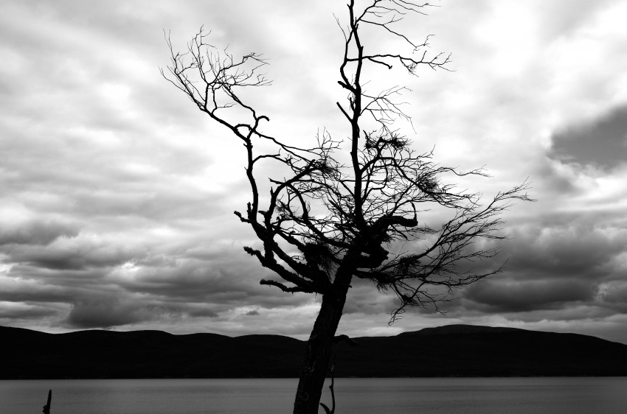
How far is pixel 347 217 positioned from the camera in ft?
30.6

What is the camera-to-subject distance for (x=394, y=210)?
9.25 m

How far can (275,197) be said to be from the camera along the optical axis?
9.11m

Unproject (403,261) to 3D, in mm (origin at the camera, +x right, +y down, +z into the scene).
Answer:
(1281, 784, 9449)

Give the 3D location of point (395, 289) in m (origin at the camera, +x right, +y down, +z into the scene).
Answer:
(1.20, 1.20, 9.64)

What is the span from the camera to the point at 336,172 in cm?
937

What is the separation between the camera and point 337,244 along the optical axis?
9.46 metres

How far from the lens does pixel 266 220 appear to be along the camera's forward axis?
9.03 metres

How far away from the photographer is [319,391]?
859 cm

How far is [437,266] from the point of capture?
370 inches

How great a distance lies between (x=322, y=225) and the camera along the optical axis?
31.1 feet
